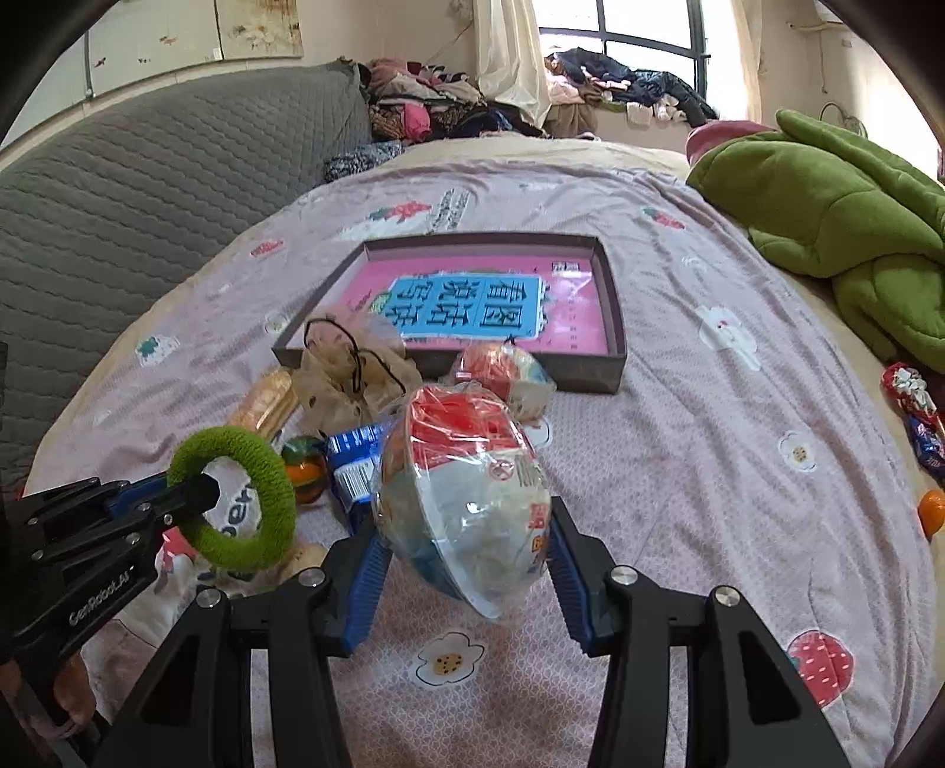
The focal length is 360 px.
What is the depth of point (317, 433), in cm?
25.6
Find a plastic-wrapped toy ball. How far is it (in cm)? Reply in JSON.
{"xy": [460, 500], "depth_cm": 8.2}
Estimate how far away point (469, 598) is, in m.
0.081
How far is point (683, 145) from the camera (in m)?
1.767
